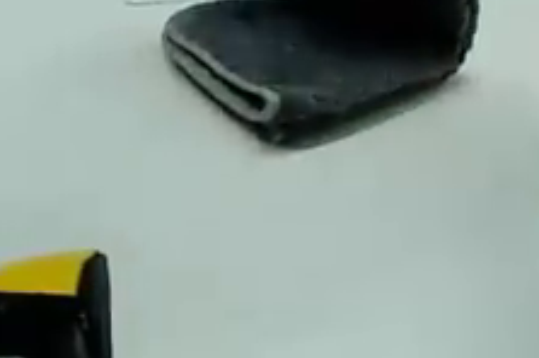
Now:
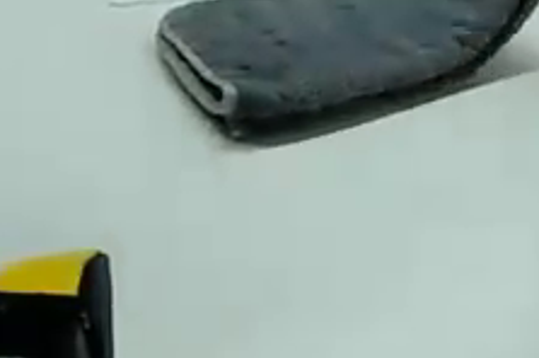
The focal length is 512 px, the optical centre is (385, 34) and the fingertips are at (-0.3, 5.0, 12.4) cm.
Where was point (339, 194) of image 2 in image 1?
[353, 196]
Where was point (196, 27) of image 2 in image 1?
[210, 29]
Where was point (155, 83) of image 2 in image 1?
[167, 85]
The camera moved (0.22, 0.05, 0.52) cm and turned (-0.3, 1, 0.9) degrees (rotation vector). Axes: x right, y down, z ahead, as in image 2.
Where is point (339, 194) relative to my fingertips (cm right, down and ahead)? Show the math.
Match in image 1: (353, 196)
Lens distortion: small
Without the rotation = (353, 196) rotated by (0.3, -1, -0.9) degrees = (347, 194)
Parallax in x = 347 - 339 = 8 px, too small to triangulate
Depth by eye ≈ 24.6 cm
Right of the camera ≈ -2.3 cm
Down from the camera ≈ 8.0 cm
Offset = (right, down, depth) - fingertips = (-2.3, 8.0, 24.6) - (-0.3, 5.0, 12.4) = (-2.0, 3.0, 12.2) cm
Between the fingers? no
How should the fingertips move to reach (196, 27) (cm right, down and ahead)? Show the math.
Match in image 1: (210, 29)
Lens distortion: small
Without the rotation = (210, 29) rotated by (0.3, -1, -0.9) degrees = (200, 29)
Parallax in x = 200 - 196 = 4 px, too small to triangulate
Depth by eye ≈ 34.7 cm
Right of the camera ≈ -13.4 cm
Down from the camera ≈ -0.5 cm
Offset = (right, down, depth) - fingertips = (-13.4, -0.5, 34.7) - (-0.3, 5.0, 12.4) = (-13.1, -5.5, 22.3) cm
Between the fingers? no
